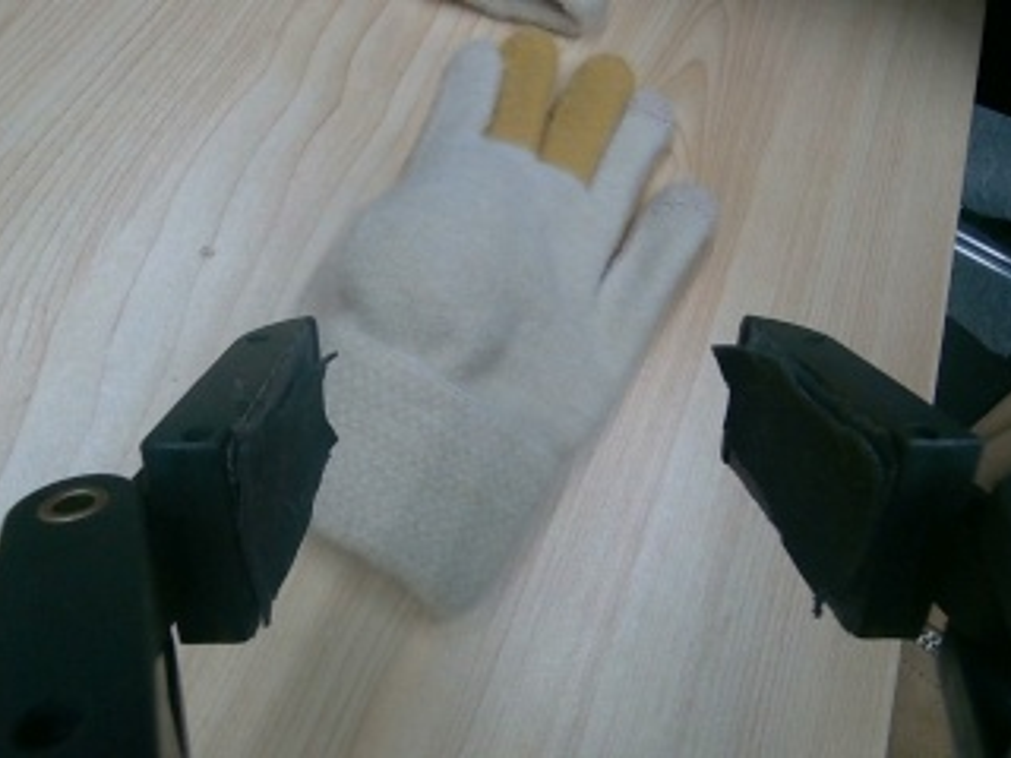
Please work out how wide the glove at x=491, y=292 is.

Approximately 90 millimeters.

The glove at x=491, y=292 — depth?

Its depth is about 186 millimeters.

